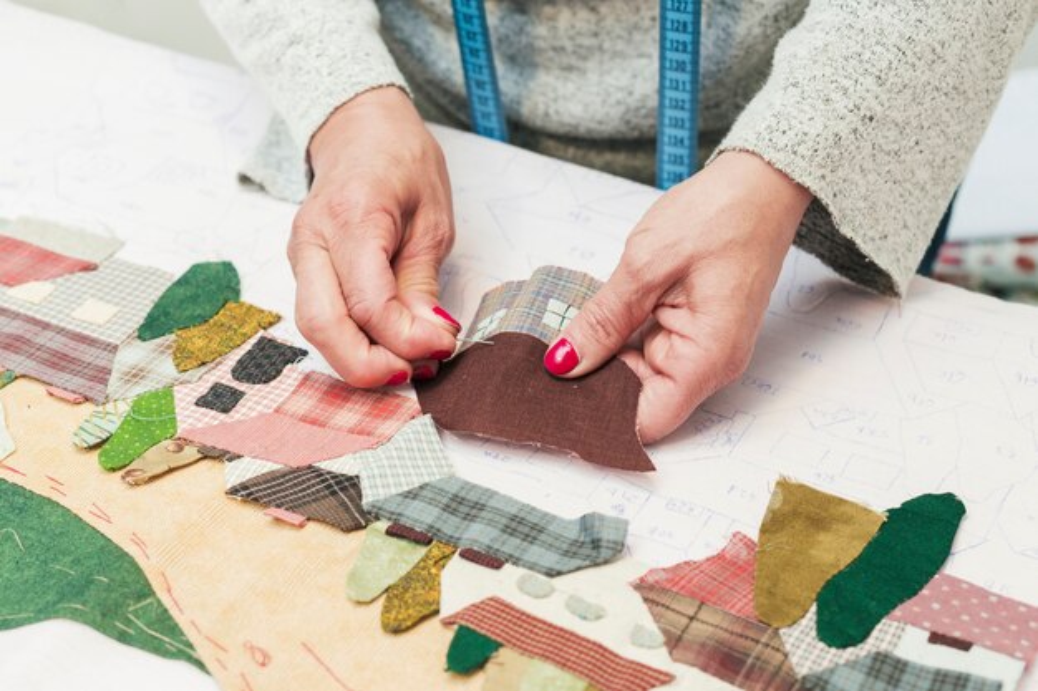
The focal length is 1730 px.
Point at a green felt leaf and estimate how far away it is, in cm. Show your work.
Pixel: (889, 569)
Edges: (823, 642), (955, 496)
Apparent span = √((955 − 823)² + (642 − 496)²) = 197 px
Physical span ≈ 9.0 cm
Depth = focal length × physical span ÷ apparent span = 1730 × 9.0 ÷ 197 = 79.0 cm
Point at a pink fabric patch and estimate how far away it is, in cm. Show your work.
Pixel: (713, 577)
Edges: (635, 584), (751, 575)
Apparent span = √((751 − 635)² + (584 − 575)²) = 116 px
Physical span ≈ 5.4 cm
Depth = focal length × physical span ÷ apparent span = 1730 × 5.4 ÷ 116 = 80.5 cm
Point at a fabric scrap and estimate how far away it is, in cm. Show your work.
Pixel: (506, 527)
Edges: (367, 504), (619, 550)
Apparent span = √((619 − 367)² + (550 − 504)²) = 256 px
Physical span ≈ 12.2 cm
Depth = focal length × physical span ÷ apparent span = 1730 × 12.2 ÷ 256 = 82.4 cm
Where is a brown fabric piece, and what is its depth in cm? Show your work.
Pixel: (538, 403)
Edges: (420, 383), (634, 426)
Apparent span = √((634 − 420)² + (426 − 383)²) = 218 px
Physical span ≈ 11.0 cm
Depth = focal length × physical span ÷ apparent span = 1730 × 11.0 ÷ 218 = 87.3 cm
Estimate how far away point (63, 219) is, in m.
1.051
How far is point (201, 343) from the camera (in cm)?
93.6
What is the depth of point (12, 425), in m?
0.901
